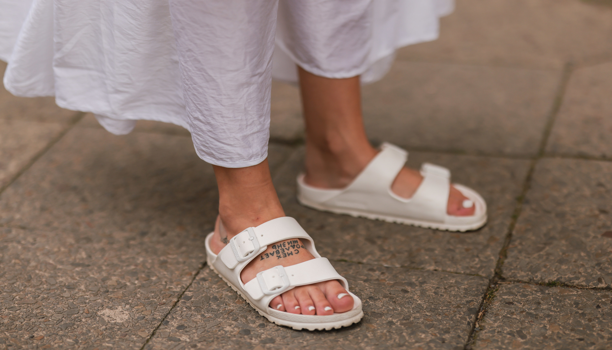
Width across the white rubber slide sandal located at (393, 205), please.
The width across the white rubber slide sandal located at (393, 205) works out to 9.5 cm.
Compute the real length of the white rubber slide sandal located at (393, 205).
Tip to tip, the white rubber slide sandal located at (393, 205) measures about 24.2 cm.
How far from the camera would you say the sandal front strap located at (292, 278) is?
Relative to the camera, the sandal front strap located at (292, 278) sits at a depth of 92.4 cm.
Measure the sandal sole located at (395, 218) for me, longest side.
The overall length of the sandal sole located at (395, 218) works out to 24.2 cm.
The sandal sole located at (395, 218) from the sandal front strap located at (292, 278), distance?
A straight line from the sandal sole located at (395, 218) to the sandal front strap located at (292, 278) would be 22.5 cm long.
